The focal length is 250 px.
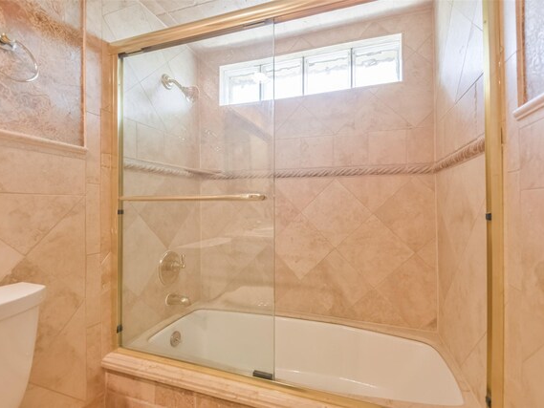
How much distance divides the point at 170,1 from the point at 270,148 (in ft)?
3.41

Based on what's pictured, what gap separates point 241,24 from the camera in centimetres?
104

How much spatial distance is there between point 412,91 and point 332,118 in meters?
0.47

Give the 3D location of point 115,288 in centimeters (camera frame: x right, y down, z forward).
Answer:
(-75, 40, 118)

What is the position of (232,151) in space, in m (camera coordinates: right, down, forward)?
(-0.21, -0.27, 1.28)

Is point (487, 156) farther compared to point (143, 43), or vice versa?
point (143, 43)

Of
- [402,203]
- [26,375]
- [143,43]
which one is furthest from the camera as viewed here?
[402,203]

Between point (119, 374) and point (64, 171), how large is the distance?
0.88m

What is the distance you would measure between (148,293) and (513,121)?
5.25ft

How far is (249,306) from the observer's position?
4.08 ft

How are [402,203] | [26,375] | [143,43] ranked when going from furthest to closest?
[402,203] > [143,43] > [26,375]

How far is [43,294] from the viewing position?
0.77m

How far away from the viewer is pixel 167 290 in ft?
4.40

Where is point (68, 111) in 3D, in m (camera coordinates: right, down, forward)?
(-0.82, -0.37, 0.99)

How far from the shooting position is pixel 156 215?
1323 mm

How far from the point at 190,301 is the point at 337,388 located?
938mm

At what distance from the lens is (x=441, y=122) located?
1305 millimetres

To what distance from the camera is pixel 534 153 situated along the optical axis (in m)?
0.58

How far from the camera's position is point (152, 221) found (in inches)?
51.9

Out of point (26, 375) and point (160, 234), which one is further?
point (160, 234)

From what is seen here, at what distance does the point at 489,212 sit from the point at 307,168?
3.37 ft

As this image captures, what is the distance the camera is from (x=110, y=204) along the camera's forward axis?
116cm
